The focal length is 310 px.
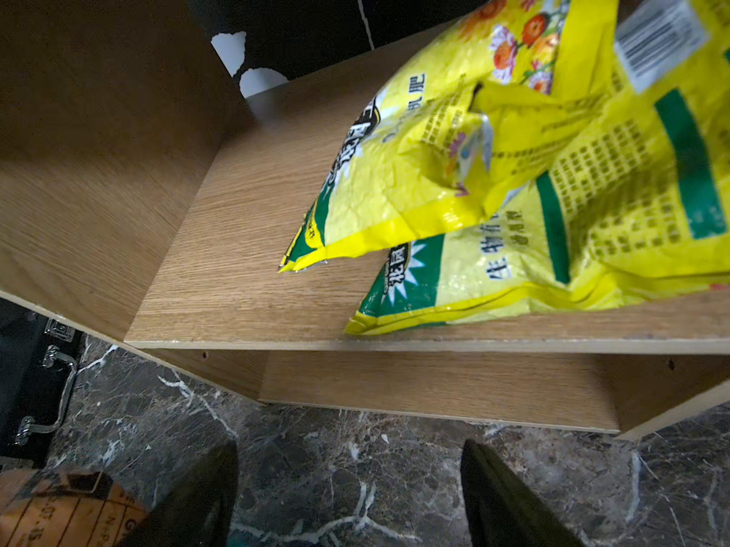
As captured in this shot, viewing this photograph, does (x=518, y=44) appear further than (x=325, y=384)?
No

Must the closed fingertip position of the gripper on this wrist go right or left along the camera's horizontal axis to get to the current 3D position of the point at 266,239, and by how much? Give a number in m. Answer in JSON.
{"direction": "left", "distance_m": 0.059}

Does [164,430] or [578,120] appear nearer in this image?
[578,120]

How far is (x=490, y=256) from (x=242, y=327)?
0.423ft

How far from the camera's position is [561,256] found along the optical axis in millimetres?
97

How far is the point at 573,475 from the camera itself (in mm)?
226

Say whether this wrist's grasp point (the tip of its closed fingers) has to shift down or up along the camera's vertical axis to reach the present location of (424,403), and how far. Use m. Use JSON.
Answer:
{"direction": "down", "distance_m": 0.050}

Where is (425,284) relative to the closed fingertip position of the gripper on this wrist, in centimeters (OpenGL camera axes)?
(2.9, 4.9, -2.5)

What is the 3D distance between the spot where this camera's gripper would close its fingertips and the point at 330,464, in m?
0.216

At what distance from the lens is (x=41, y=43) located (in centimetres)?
16.0

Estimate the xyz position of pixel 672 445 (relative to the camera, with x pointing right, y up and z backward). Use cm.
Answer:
(20.9, -11.0, -22.1)

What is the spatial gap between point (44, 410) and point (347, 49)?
24.07 inches

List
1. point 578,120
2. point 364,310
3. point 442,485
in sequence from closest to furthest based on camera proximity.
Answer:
point 578,120
point 364,310
point 442,485

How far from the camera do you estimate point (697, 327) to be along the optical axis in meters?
0.103

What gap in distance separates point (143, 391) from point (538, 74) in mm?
507

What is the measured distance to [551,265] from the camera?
0.320 ft

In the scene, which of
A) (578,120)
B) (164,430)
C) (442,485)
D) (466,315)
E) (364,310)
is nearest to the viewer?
(578,120)

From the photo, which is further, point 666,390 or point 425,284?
point 666,390

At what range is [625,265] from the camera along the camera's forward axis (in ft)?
0.287

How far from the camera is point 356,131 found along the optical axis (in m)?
0.155

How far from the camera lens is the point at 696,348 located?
105 mm

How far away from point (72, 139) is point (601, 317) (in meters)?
0.275

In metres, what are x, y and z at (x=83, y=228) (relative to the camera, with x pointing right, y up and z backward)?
(-0.169, 0.025, -0.173)

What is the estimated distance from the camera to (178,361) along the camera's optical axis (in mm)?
227

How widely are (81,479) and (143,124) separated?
0.209m

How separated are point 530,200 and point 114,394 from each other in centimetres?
54.1

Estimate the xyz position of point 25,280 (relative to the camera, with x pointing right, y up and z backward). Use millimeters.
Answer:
(-177, -3, -147)
